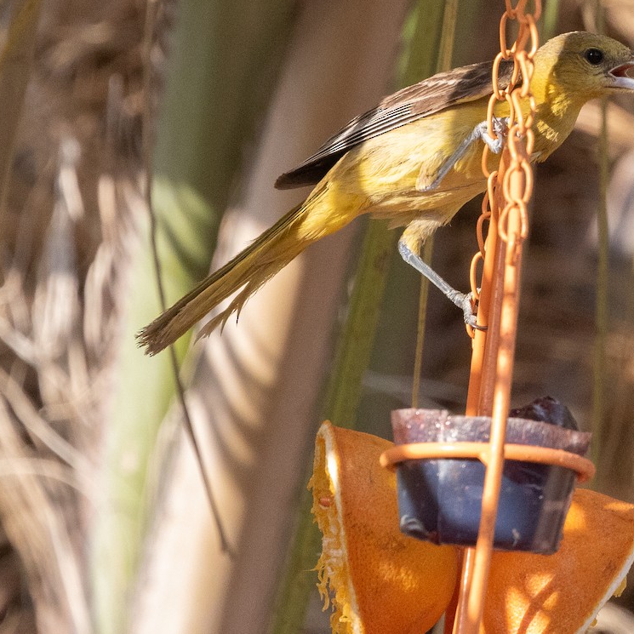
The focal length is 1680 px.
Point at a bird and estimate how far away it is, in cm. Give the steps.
Pixel: (410, 166)
Opposite edges: (141, 333), (627, 48)
Span in the image = sqrt((627 - 141)**2 + (333 - 48)**2) = 563 px
Physical span ~ 19.7 cm
Depth = focal length * physical span / span in the image = 1680 * 19.7 / 563 = 58.8 cm
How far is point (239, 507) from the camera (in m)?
0.578
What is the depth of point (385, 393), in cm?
70.8
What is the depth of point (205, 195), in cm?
63.9
